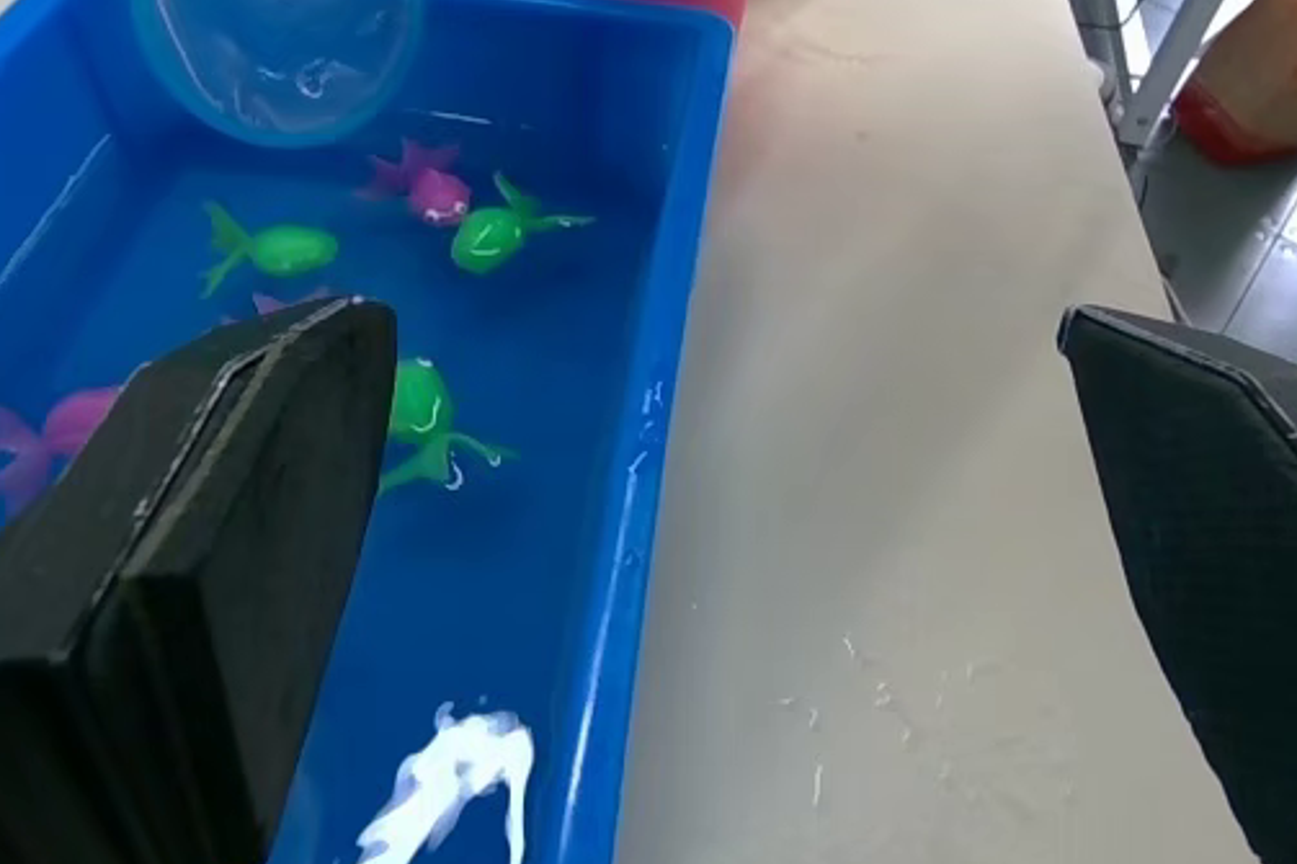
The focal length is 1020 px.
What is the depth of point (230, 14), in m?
0.25
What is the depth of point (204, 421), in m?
0.07
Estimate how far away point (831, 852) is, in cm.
19.4
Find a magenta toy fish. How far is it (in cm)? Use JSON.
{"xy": [439, 199], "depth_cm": 28.9}
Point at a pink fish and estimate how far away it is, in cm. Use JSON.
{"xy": [63, 421], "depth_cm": 23.9}
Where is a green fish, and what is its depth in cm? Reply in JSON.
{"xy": [284, 251], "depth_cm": 27.4}
